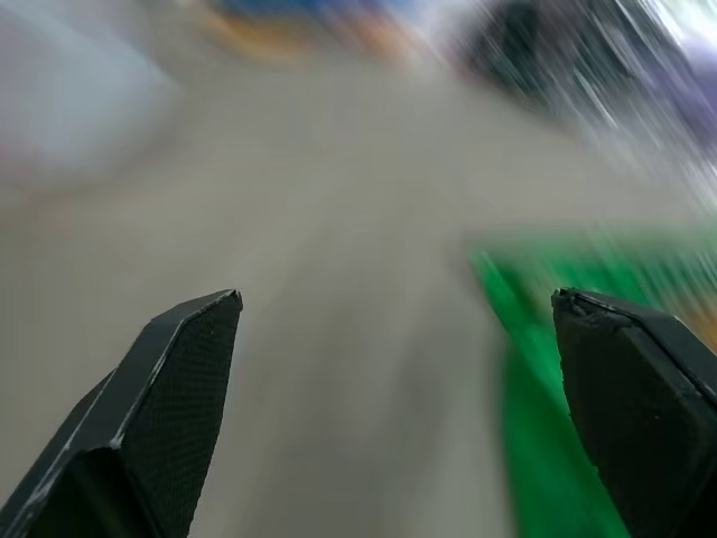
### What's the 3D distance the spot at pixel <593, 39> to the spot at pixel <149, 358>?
435 mm.

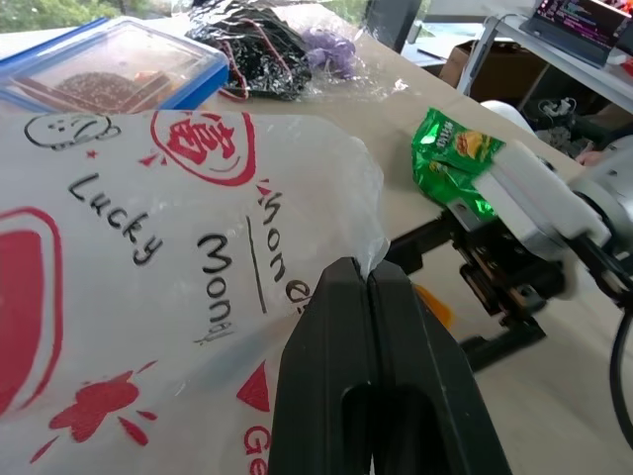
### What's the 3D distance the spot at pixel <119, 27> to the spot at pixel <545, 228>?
455 mm.

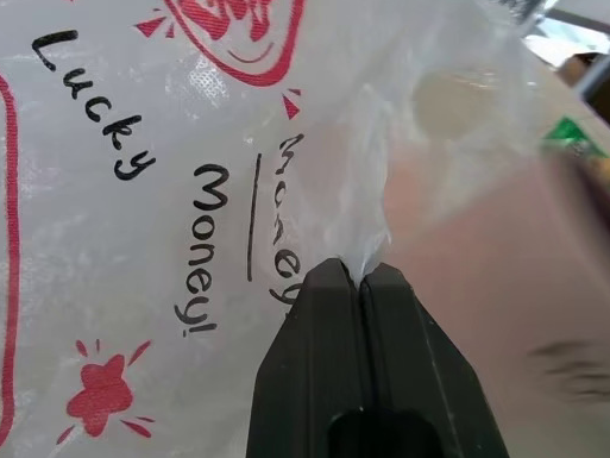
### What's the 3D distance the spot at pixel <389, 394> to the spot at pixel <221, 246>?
62 mm.

